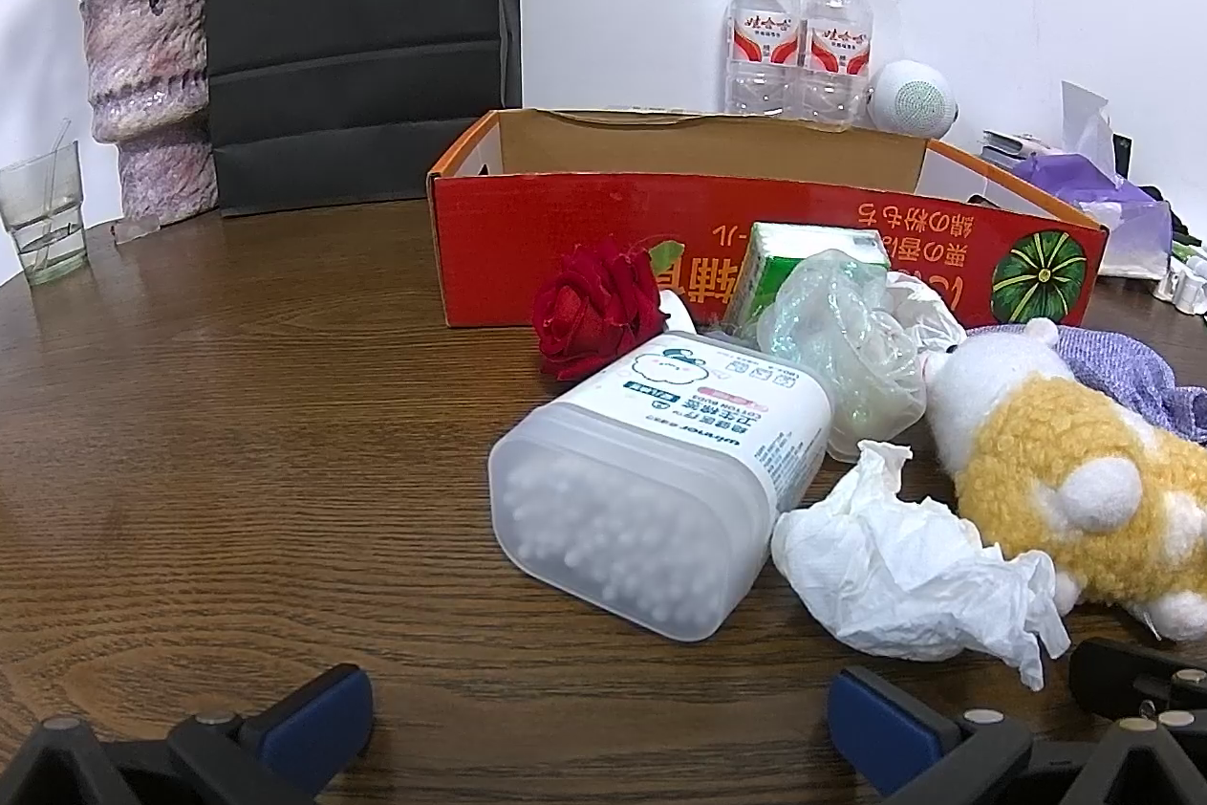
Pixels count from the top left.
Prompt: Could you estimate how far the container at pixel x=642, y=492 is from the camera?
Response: 15.6 centimetres

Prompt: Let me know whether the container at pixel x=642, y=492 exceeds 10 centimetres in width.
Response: no

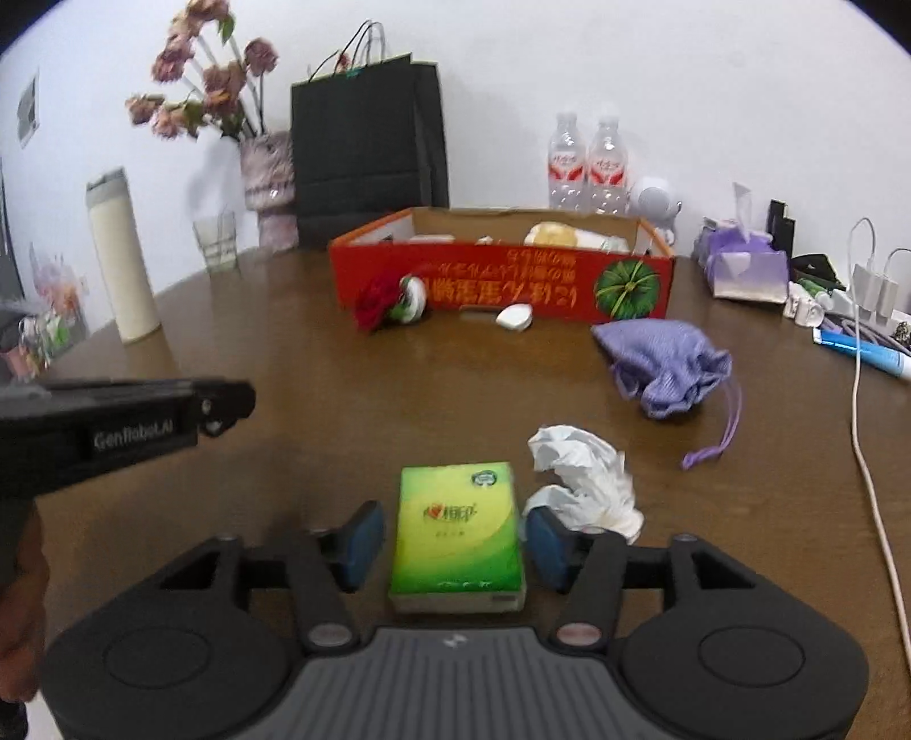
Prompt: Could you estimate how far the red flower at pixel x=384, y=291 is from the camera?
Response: 35.5 centimetres

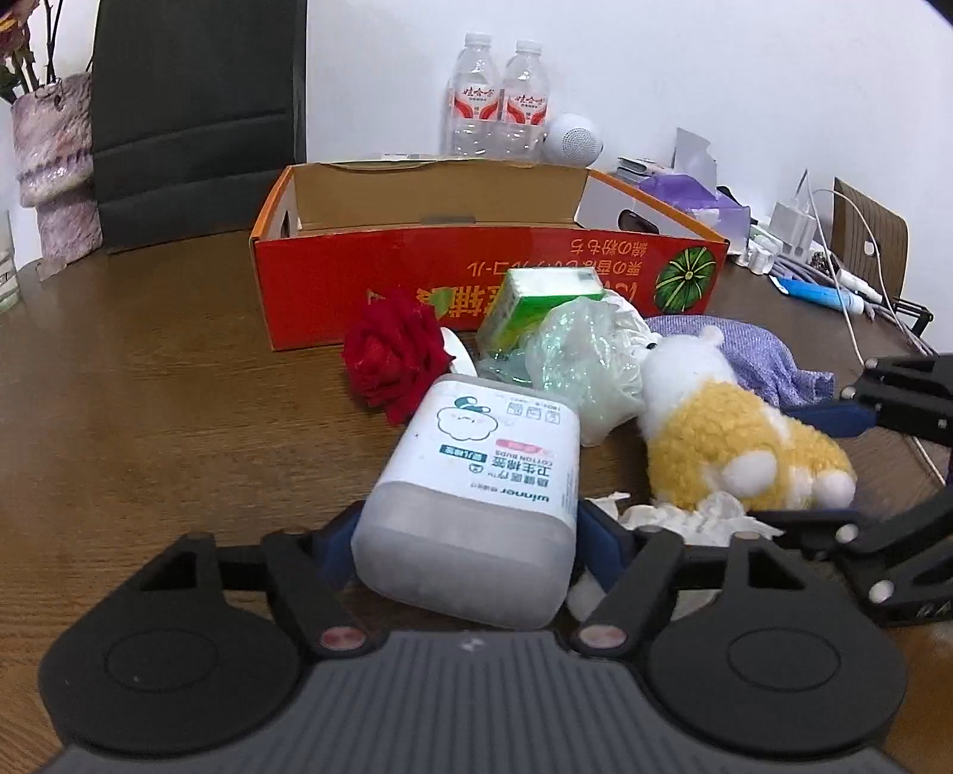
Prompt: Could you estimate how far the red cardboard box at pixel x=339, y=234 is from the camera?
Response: 20.7 centimetres

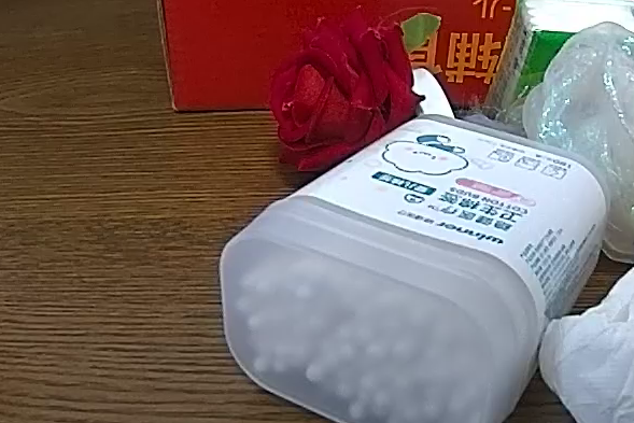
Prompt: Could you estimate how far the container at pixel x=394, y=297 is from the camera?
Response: 15.5 centimetres

